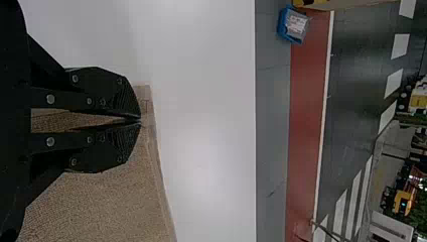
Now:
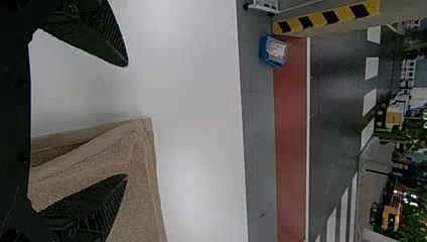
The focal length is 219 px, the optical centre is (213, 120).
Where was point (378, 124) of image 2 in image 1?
[400, 107]
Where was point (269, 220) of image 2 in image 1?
[278, 198]
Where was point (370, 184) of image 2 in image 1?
[384, 168]
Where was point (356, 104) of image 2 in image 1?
[377, 85]
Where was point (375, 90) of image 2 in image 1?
[400, 70]
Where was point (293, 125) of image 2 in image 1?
[309, 105]
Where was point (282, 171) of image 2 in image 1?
[294, 152]
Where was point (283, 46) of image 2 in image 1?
[304, 20]
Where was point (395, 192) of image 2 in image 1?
[410, 177]
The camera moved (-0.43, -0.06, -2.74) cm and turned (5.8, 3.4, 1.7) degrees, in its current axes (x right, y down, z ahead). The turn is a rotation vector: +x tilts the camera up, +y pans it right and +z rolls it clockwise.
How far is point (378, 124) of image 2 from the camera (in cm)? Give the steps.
In image 1: (400, 107)
Lens distortion: small
Without the rotation = (400, 107) rotated by (-5.8, -3.4, -1.7) degrees = (378, 124)
Disparity in x = 378 - 378 = 0 px, too small to triangulate
Depth: about 727.9 cm
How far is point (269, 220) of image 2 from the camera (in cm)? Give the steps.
In image 1: (278, 198)
Lens distortion: small
Without the rotation = (278, 198) rotated by (-5.8, -3.4, -1.7) degrees = (269, 221)
Disparity in y = 221 - 220 = 1 px, too small to triangulate
Depth: about 227.8 cm
